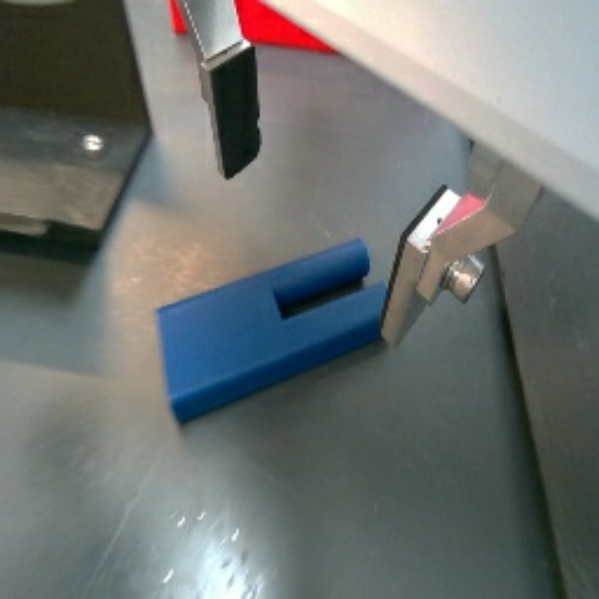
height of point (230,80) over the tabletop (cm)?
~6.0 centimeters.
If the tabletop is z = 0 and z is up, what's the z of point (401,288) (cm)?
~4.9 centimeters.
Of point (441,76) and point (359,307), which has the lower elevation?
Point (359,307).
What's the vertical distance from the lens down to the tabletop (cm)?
~14.3 centimeters.
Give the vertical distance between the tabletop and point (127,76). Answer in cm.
~3.1 centimeters.
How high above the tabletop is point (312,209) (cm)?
~0.0 centimeters.
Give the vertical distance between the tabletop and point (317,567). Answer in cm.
~0.0 centimeters.
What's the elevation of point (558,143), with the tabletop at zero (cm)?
~11.2 centimeters.
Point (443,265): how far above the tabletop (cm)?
~6.4 centimeters.
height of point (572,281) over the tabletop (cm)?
~2.8 centimeters.
